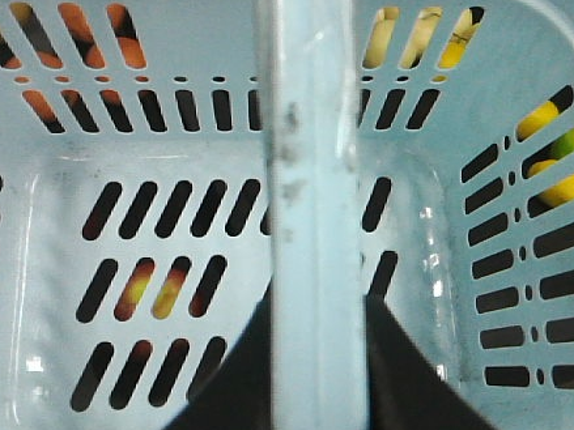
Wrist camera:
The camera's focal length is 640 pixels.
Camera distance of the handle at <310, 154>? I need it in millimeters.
89 millimeters.

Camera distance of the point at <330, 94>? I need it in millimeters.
90 millimeters.

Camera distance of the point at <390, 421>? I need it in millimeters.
78 millimeters.

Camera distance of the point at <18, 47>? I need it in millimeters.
260 millimeters.

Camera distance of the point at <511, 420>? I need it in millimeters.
269 millimeters.

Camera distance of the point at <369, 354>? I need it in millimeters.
94 millimeters.

